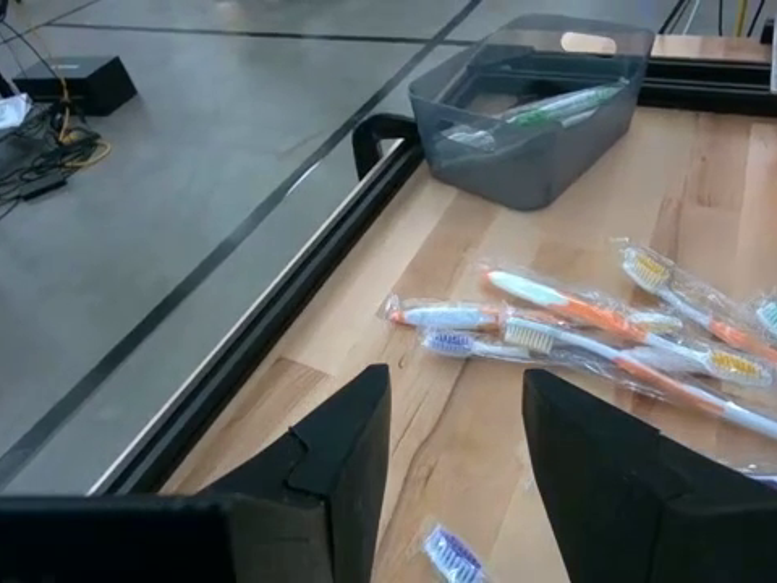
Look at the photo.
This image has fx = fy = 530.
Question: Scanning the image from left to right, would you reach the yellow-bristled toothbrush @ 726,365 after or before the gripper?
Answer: after

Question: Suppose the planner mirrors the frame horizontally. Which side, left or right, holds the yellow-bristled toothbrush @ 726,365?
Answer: left

